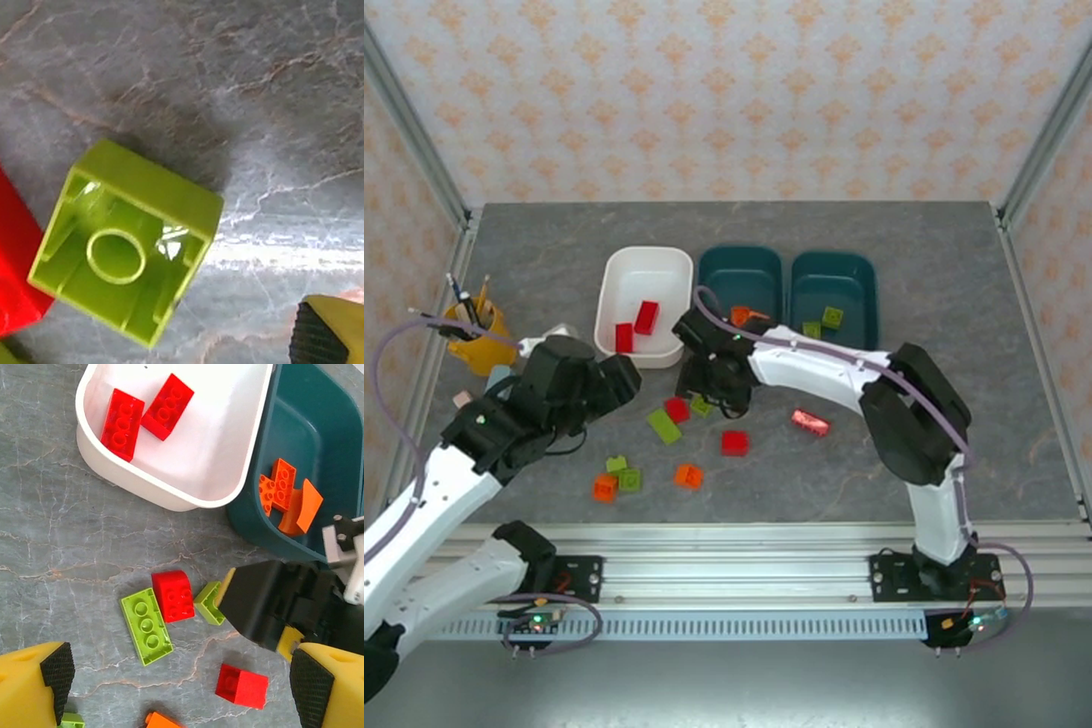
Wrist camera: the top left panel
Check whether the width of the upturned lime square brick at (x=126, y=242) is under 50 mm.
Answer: Yep
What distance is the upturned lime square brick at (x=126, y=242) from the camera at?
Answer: Around 0.117 m
